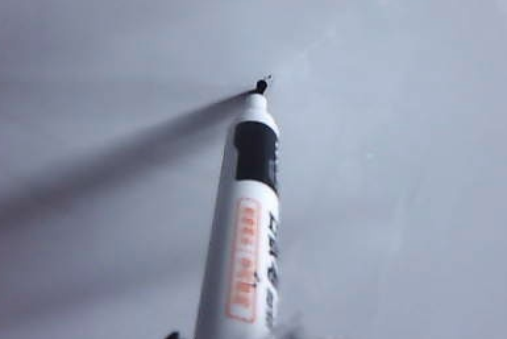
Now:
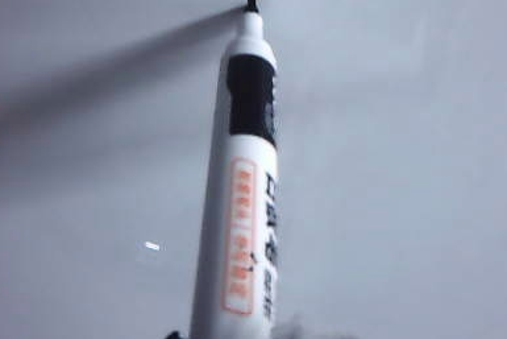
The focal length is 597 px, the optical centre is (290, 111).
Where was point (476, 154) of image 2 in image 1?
out of view
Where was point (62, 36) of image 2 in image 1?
[74, 276]
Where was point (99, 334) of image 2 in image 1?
out of view
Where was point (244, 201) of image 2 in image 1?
moved
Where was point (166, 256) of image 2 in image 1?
out of view
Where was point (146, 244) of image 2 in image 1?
out of view
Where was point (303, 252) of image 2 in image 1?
out of view
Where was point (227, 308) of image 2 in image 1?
moved
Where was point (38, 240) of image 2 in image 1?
out of view
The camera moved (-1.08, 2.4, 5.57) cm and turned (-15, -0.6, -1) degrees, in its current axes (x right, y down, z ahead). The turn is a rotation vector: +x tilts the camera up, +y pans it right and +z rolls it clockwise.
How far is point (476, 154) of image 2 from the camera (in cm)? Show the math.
In image 1: out of view, so can't triangulate
Estimated depth ≈ 19.5 cm
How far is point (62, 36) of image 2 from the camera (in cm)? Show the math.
In image 1: (74, 276)
Lens distortion: small
Without the rotation = (74, 276) rotated by (15, 0.6, 1) degrees = (87, 112)
Shift in y = 112 − 36 = 76 px
Pixels from centre = 112 − 111 = 1 px
Depth = (focal length × move down − pixels from centre × move ahead) / shift = (597 × 2.4 − 1 × 5.57) / 76 = (1432.8 − 5.57) / 76 = 1427.23 / 76 = 18.8 cm
